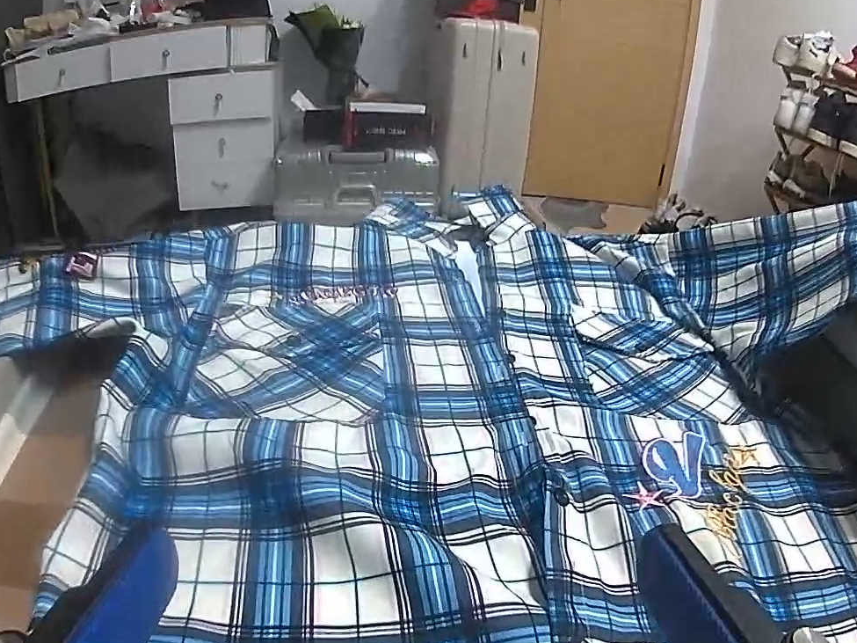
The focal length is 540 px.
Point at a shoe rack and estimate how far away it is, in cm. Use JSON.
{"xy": [832, 163], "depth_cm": 112.6}
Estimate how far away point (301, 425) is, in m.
0.339
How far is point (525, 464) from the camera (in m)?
0.327
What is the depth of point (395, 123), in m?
1.408
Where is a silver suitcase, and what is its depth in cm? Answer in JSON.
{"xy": [324, 182], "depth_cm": 144.7}
